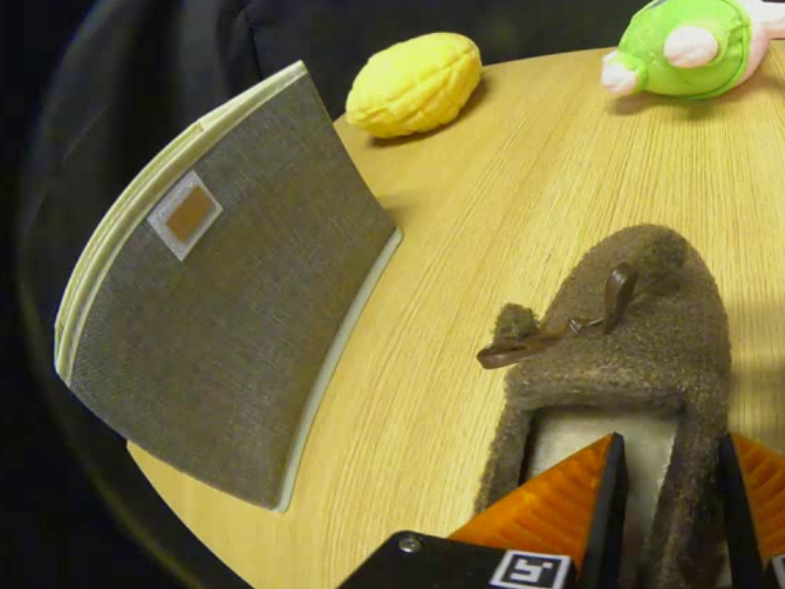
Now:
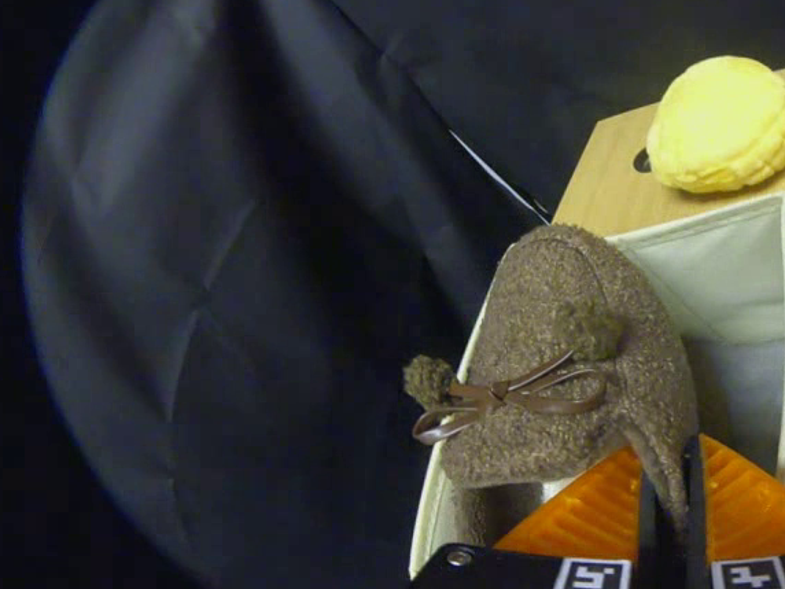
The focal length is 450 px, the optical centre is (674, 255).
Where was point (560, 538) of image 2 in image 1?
on the gripper
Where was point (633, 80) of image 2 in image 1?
hidden
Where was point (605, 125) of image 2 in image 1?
hidden
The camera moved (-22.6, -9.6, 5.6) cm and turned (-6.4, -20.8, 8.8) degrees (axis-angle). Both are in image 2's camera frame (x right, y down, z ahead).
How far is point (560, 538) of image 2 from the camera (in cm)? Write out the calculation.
In image 1: it moves with the camera, so can't triangulate
Depth ≈ 8.0 cm
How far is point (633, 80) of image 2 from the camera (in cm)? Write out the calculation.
In image 1: hidden, so can't triangulate
Depth ≈ 69.6 cm
